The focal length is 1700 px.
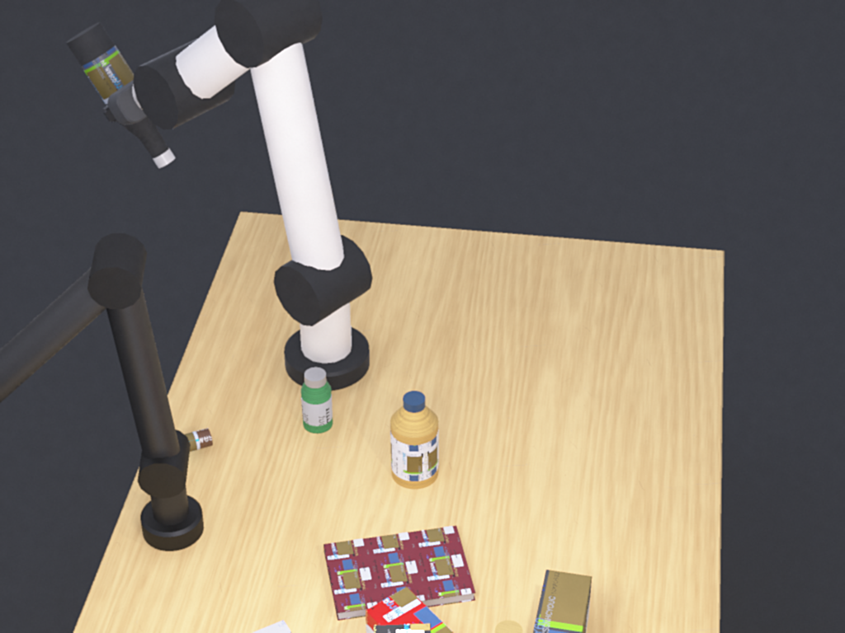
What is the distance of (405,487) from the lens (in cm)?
231.9

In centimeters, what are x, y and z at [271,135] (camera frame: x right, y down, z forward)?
(-20.2, -24.3, 227.9)

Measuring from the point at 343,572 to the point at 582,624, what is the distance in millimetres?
331

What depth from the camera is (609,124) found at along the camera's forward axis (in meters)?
4.178

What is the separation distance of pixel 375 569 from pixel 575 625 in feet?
0.960

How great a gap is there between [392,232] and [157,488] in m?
0.775

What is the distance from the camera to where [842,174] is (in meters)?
4.000

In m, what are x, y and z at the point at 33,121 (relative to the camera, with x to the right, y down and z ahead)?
(-0.960, -0.481, 4.199)

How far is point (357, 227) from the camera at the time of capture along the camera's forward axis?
2798 millimetres

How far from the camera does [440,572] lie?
85.73 inches

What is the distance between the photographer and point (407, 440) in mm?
2263

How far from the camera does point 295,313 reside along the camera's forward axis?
7.935 ft

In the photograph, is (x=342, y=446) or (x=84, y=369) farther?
(x=84, y=369)

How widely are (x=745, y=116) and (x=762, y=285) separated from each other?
2.257 ft

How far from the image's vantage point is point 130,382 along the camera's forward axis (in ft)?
6.783

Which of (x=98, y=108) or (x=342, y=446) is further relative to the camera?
(x=98, y=108)

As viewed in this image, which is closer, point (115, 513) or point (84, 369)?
point (115, 513)
